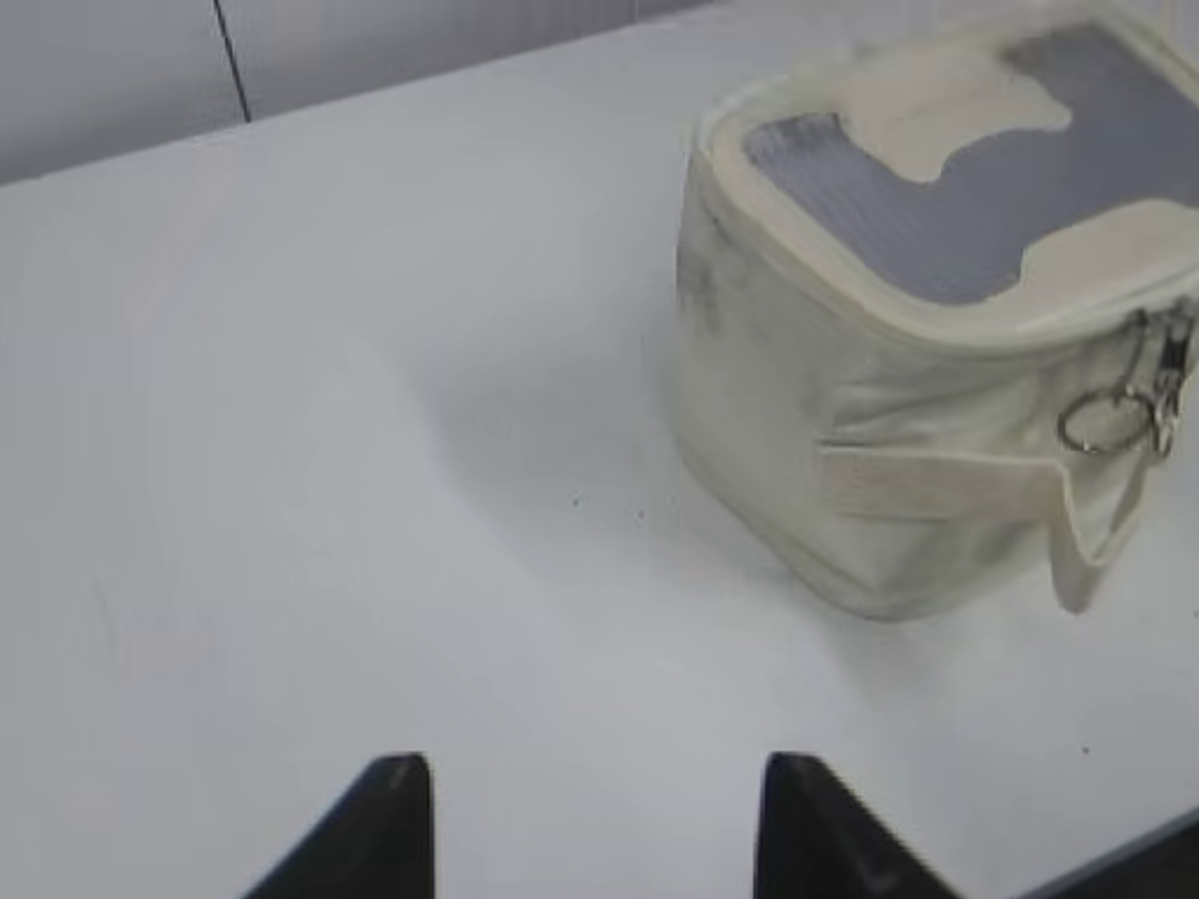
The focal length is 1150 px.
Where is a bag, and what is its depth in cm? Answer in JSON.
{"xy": [916, 449], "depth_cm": 37.8}
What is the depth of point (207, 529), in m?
0.480
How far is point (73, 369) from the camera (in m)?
0.551
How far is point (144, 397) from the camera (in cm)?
53.5
